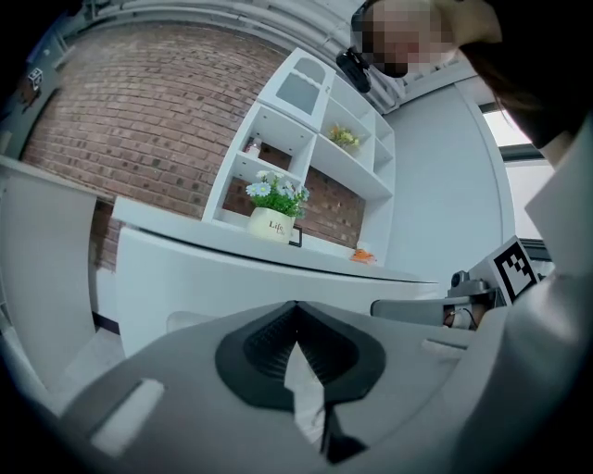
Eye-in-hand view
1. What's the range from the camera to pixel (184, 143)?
roughly 21.6 inches
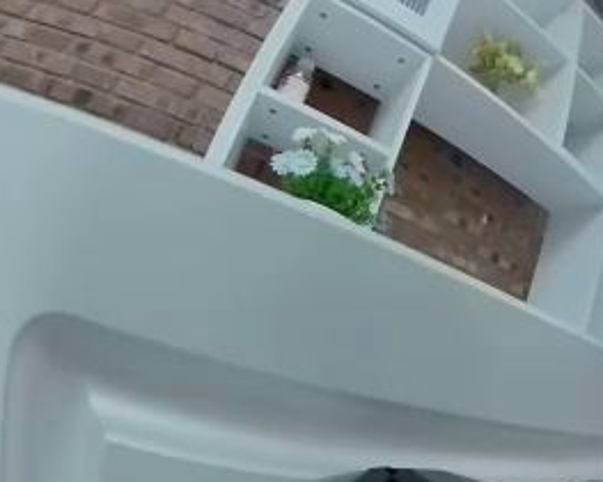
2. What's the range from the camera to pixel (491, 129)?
roughly 31.1 inches
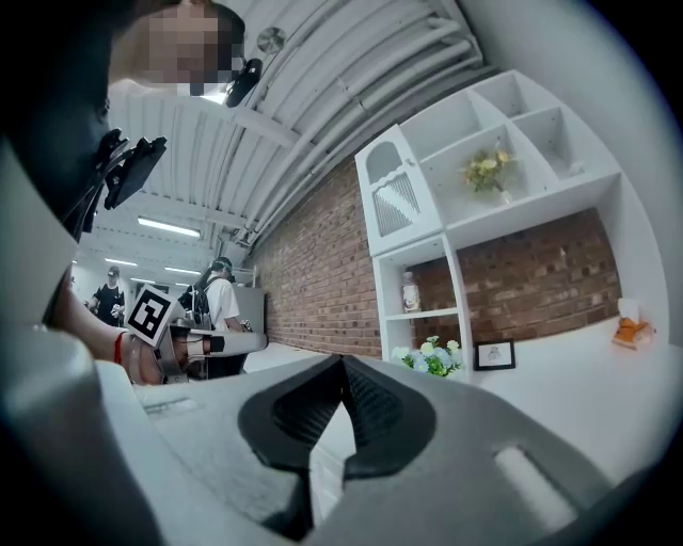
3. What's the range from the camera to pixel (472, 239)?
roughly 20.6 inches
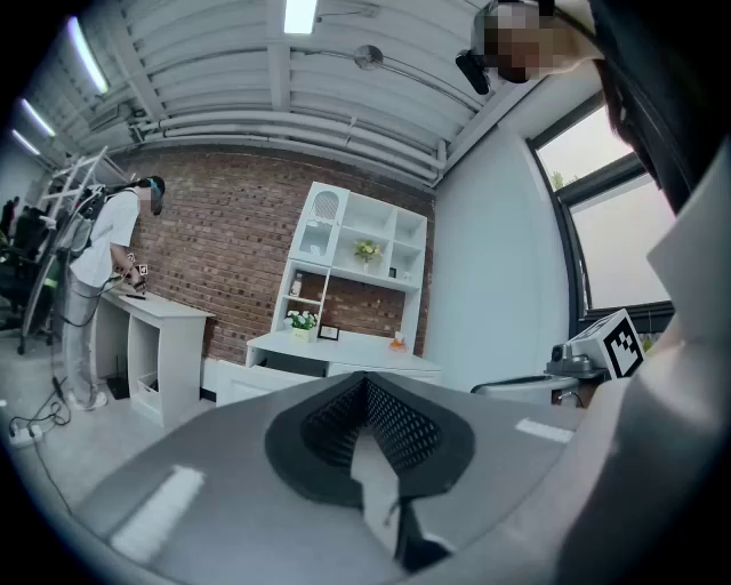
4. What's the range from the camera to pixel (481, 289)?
roughly 44.2 inches
